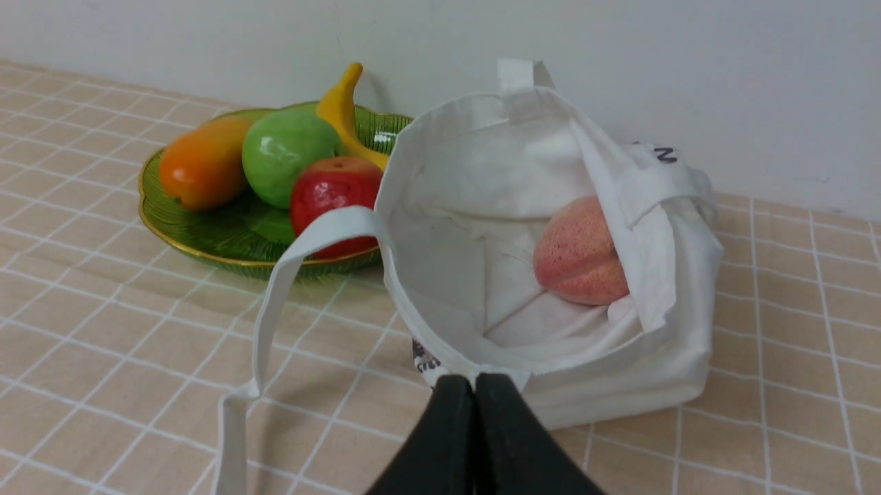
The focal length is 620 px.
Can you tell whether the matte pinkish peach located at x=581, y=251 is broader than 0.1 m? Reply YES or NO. NO
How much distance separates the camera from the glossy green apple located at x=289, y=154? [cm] roughly 48.0 cm
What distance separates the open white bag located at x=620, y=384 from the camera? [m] roughly 0.323 m
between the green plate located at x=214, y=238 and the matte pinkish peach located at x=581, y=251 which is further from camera the green plate
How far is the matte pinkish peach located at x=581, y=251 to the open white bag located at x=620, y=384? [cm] roughly 10.5 cm
